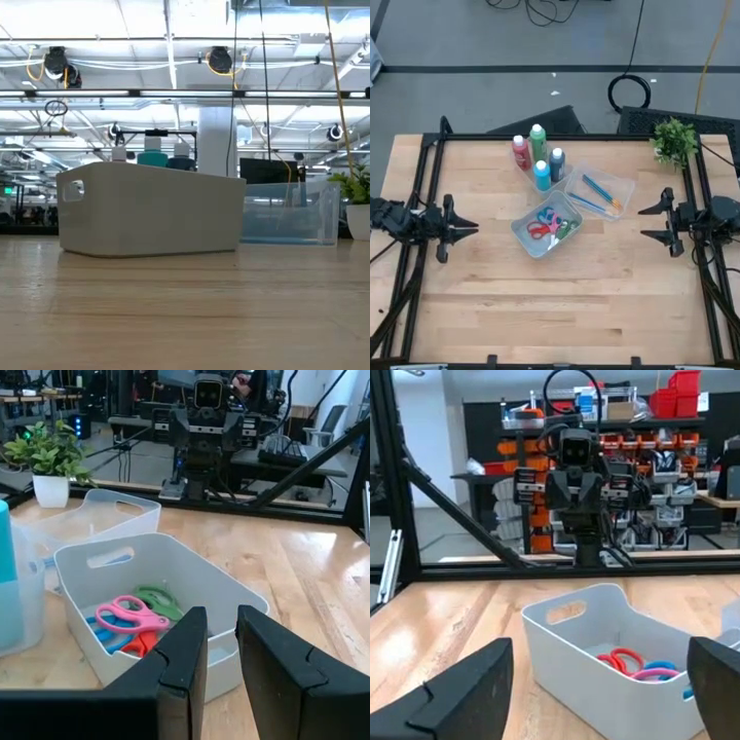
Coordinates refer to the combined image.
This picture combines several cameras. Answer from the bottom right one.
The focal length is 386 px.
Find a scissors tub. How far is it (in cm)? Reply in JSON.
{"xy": [578, 685], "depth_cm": 34.4}
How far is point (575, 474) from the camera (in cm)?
58.6
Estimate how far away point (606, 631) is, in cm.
48.7
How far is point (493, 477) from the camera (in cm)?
323.2
